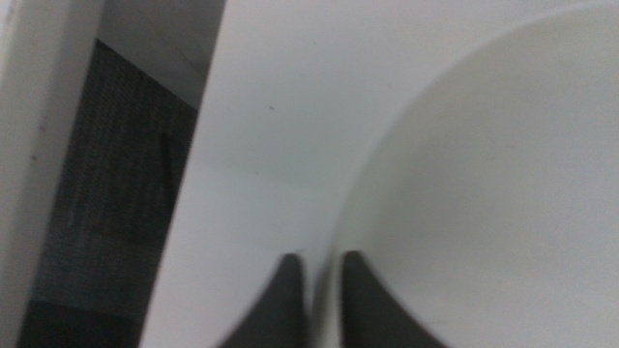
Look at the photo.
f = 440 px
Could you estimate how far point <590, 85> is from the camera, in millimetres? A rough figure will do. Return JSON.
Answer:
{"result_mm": 131}
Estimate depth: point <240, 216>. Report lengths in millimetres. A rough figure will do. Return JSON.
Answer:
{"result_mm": 146}
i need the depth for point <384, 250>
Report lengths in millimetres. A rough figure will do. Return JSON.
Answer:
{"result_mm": 131}
